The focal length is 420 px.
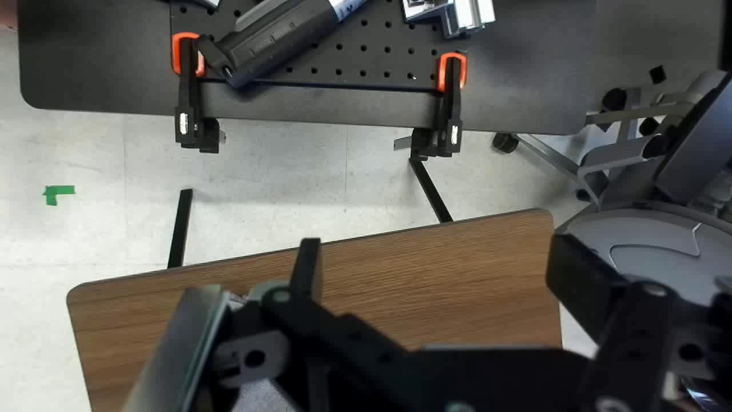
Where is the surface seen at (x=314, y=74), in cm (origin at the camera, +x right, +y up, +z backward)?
(-6.4, 15.9, -50.1)

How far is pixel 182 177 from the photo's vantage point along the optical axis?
126.6 cm

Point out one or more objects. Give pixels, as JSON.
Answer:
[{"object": "towel", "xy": [261, 395]}]

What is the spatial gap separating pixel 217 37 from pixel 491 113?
1.145ft

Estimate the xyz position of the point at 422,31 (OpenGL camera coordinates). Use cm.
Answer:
(6.7, 21.7, -51.5)

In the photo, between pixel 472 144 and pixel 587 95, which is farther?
pixel 472 144

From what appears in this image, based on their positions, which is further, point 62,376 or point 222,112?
point 62,376

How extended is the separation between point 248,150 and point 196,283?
83.5cm

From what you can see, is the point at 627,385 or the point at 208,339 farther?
the point at 208,339

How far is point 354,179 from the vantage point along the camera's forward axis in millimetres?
1356

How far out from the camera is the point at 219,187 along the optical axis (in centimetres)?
129.0

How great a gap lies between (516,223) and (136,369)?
0.526 meters

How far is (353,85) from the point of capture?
0.511m

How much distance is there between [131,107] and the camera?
0.487m

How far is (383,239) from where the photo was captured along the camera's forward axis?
0.549 m

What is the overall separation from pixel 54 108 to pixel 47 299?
104.0cm

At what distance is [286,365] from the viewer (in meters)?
0.107

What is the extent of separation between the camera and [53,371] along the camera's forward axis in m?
1.270
